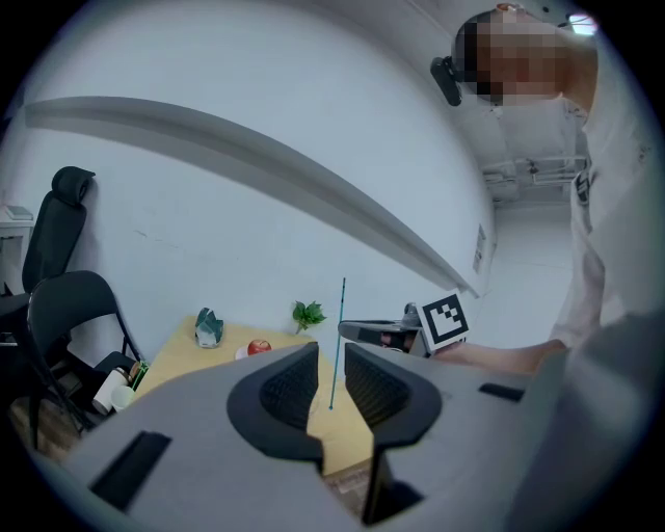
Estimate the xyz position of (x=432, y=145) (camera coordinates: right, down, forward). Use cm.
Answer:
(77.3, -94.0, 92.0)

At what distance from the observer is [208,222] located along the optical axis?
1.773ft

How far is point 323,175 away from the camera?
62.8 centimetres

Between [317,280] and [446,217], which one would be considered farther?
[446,217]

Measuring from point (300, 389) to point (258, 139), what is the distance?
74.4 centimetres

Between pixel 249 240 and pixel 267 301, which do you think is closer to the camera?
pixel 249 240

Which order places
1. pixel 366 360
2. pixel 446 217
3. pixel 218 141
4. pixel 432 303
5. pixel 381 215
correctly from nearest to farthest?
1. pixel 366 360
2. pixel 432 303
3. pixel 218 141
4. pixel 381 215
5. pixel 446 217

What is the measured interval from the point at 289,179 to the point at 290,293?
546 mm

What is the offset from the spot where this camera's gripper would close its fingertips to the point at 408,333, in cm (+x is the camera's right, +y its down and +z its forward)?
(10.1, 4.3, 9.4)

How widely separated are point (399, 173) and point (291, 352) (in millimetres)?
974

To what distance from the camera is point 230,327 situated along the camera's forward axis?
58.4 centimetres

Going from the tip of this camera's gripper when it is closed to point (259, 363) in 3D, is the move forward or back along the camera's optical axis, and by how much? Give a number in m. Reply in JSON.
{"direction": "back", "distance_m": 0.034}

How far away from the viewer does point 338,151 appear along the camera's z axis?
1.916 feet

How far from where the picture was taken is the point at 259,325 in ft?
2.266

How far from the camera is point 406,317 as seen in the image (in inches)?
9.54

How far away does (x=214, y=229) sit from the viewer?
1.823 feet

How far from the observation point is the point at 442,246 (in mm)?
1047

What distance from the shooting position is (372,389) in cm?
7.0

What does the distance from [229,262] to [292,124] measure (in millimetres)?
626

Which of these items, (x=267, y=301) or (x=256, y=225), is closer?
(x=256, y=225)

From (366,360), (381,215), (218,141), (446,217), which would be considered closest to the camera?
(366,360)

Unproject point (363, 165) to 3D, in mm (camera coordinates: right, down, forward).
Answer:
(139, -470, 651)

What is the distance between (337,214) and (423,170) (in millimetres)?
697

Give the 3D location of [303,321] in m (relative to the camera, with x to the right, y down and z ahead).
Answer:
(-0.146, 0.274, 0.746)

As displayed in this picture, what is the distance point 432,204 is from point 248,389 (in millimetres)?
1253

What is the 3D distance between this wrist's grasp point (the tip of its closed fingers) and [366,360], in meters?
0.031

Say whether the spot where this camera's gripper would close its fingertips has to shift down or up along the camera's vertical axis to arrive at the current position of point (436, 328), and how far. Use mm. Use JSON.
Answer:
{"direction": "down", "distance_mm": 26}
